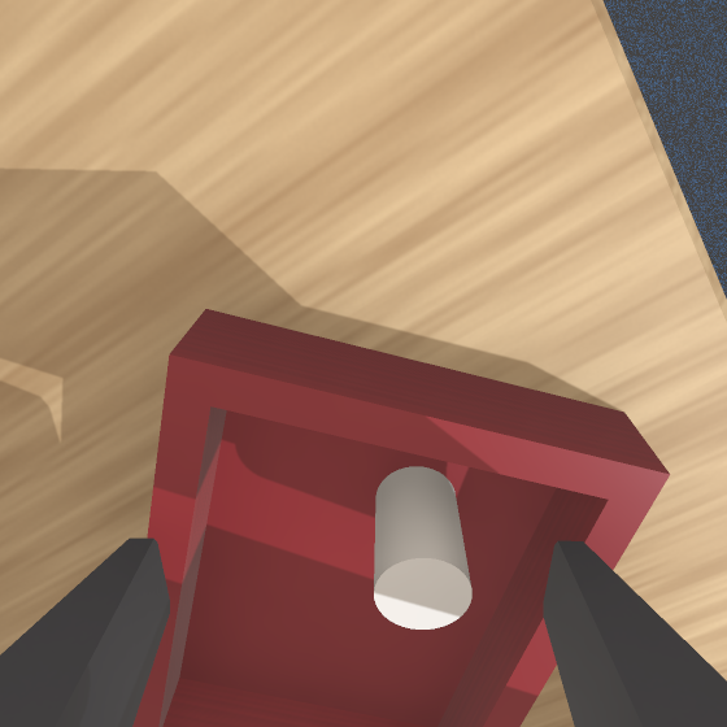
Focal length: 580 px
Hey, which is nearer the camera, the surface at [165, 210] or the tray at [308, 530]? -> The surface at [165, 210].
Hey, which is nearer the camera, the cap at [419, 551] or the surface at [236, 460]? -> The cap at [419, 551].
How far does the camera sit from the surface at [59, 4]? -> 8.0 cm.
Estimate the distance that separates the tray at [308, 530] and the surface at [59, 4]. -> 9.5 cm.
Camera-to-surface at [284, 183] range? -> 9.0 cm.
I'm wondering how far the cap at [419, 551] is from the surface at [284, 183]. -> 6.0 cm.
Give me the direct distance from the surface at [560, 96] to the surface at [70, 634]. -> 9.8 cm.
